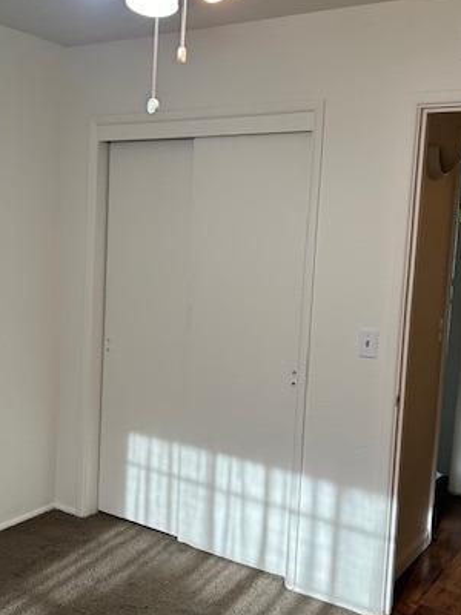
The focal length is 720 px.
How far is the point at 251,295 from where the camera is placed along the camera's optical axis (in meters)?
3.30

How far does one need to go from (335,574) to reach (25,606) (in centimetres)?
130

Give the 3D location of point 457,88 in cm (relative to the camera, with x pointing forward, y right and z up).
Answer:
(273, 83, 81)

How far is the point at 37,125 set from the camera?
365 cm

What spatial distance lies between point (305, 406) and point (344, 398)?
18 centimetres

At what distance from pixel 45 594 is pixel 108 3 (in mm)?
2471

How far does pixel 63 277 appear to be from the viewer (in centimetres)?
386

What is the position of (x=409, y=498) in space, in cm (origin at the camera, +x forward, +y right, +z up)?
(352, 85, -92)

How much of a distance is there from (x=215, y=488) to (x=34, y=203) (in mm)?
1701

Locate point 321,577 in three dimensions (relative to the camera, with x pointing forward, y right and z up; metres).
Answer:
(3.13, 0.39, -1.16)

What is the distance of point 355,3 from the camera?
113 inches

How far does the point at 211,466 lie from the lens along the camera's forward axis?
3.47 m

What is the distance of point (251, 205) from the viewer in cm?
328

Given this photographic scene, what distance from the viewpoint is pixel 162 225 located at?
12.0ft

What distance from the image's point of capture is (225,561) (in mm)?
3424

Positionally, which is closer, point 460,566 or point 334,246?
point 334,246

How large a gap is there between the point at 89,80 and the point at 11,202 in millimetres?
757

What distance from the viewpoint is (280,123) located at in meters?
3.12

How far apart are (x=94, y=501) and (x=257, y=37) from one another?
2530 mm

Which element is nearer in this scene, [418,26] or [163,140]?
[418,26]

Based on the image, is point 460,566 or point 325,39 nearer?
point 325,39
